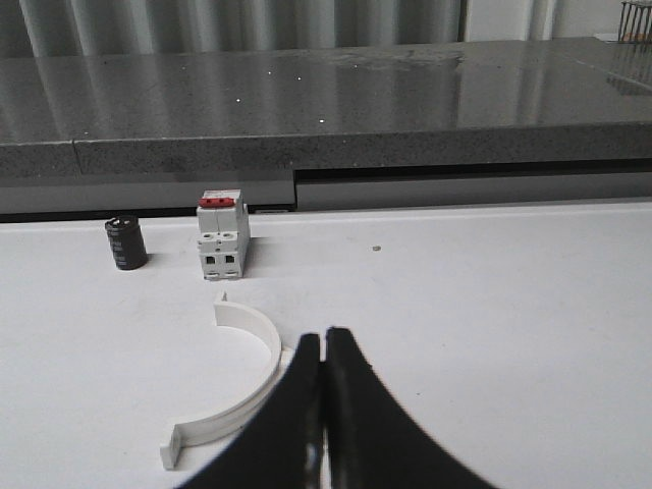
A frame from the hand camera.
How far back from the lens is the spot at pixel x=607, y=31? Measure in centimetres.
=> 103.7 cm.
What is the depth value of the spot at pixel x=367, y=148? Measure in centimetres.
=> 53.4 cm.
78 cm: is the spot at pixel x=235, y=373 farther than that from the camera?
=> No.
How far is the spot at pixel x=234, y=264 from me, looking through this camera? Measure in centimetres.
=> 45.9 cm.
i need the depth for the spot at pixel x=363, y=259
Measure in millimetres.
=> 491 mm.
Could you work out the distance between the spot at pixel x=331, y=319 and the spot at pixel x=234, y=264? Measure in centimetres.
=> 10.8 cm.
